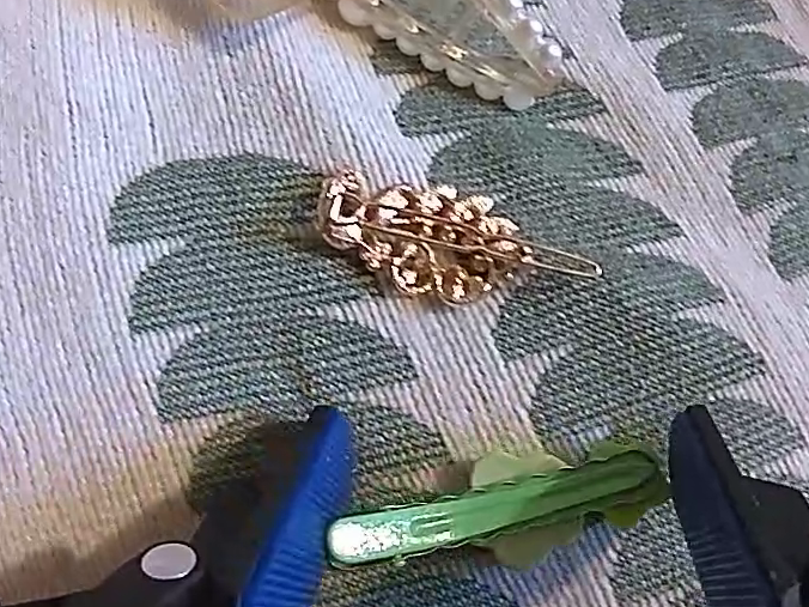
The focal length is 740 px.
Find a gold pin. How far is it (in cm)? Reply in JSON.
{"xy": [431, 241], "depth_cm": 13.5}
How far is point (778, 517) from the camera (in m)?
0.082
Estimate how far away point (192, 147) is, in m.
0.134
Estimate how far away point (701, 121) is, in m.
0.164
